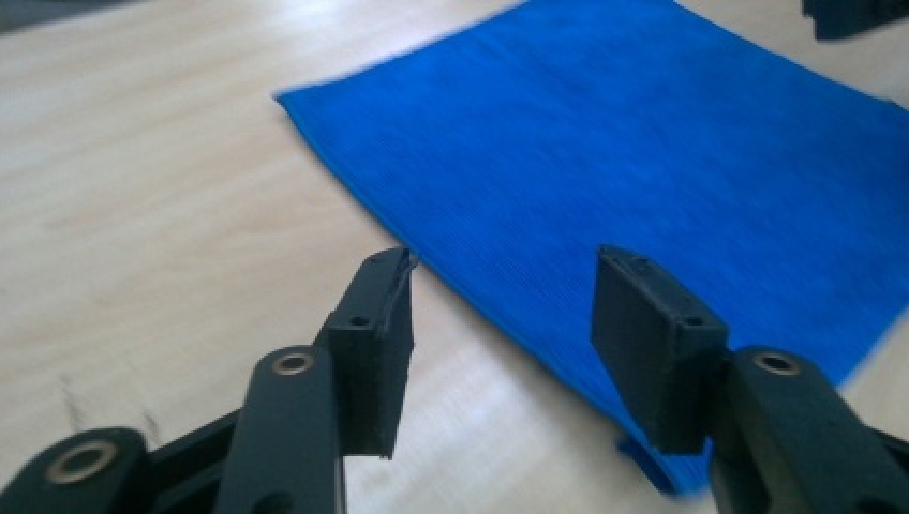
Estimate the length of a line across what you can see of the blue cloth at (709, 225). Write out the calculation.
Actual size ≈ 28.2 cm
Endpoints: (473, 29), (865, 355)
Size in pixels = √((865 − 473)² + (355 − 29)²) = 510 px
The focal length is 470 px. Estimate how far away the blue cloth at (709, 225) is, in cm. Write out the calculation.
Distance from the camera = focal length × actual size ÷ size in pixels = 470 × 28.2 ÷ 510 = 26.0 cm
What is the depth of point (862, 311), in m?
0.201
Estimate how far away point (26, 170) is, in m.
0.227
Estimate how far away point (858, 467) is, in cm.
4.9
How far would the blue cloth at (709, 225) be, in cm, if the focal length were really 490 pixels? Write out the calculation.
Distance from the camera = focal length × actual size ÷ size in pixels = 490 × 28.2 ÷ 510 = 27.1 cm
